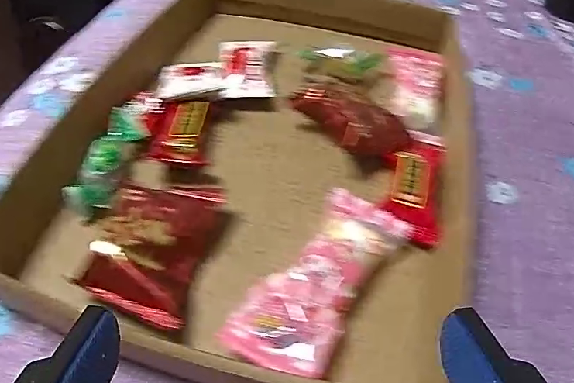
Prompt: In this picture, how far from the camera is the shallow cardboard tray at (276, 166)?
Response: Roughly 10.2 inches.

Prompt: is the dark red foil pouch at (357, 124) thinner than 3 inches across
Response: Yes.

Prompt: How far apart are the dark red foil pouch at (357, 124) and the pink packet at (417, 71) in real space, point to point?
Response: Roughly 3.6 inches.

Prompt: How long is the dark red foil pouch at (357, 124), as best you can tell?
Response: Roughly 2.5 inches.

